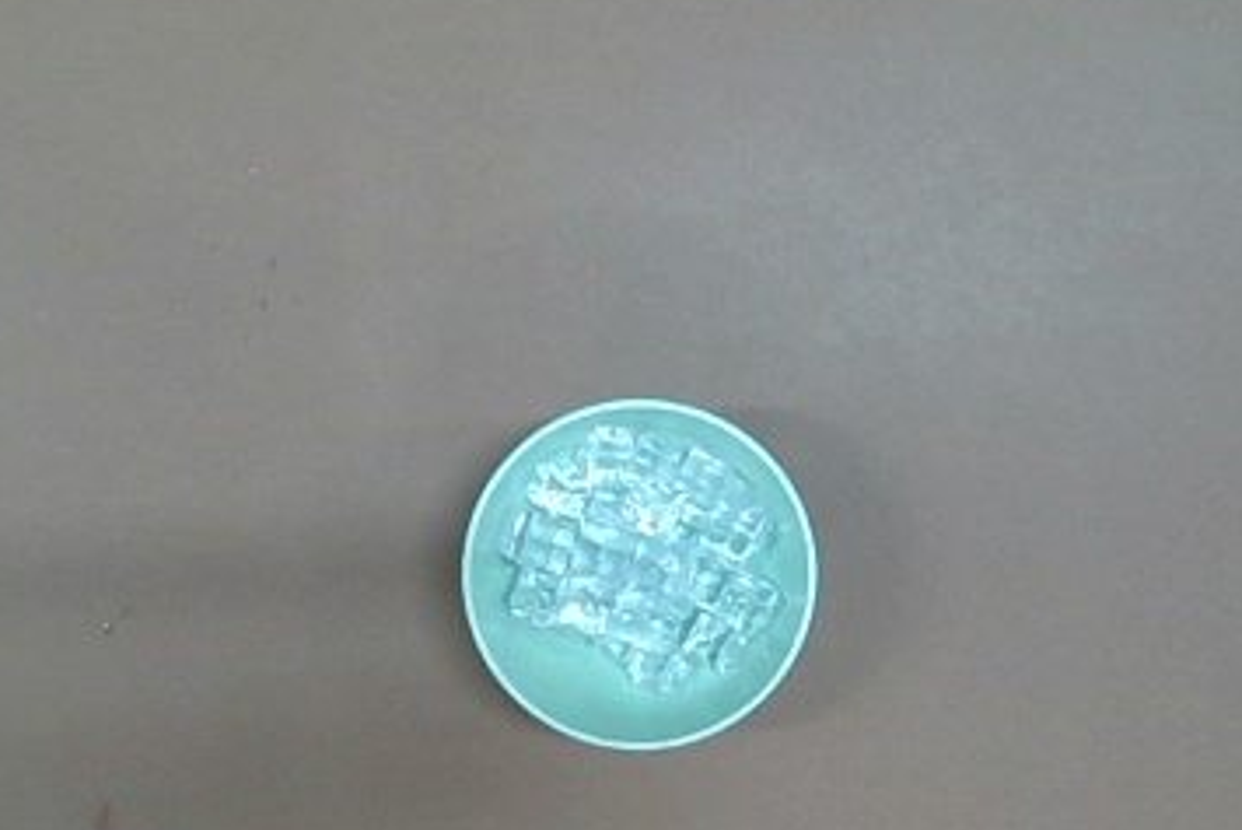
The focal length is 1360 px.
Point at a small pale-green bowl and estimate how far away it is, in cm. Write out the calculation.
Position in the image: (558, 670)
Edges: (463, 574), (816, 574)
Span in pixels = 816 - 463 = 353 px
Physical span ≈ 13.8 cm
Distance from the camera = focal length × physical span / span in pixels = 1360 × 13.8 / 353 = 53.2 cm
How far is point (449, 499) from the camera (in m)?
0.565
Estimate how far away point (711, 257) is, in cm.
54.7
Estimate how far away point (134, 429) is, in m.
0.566
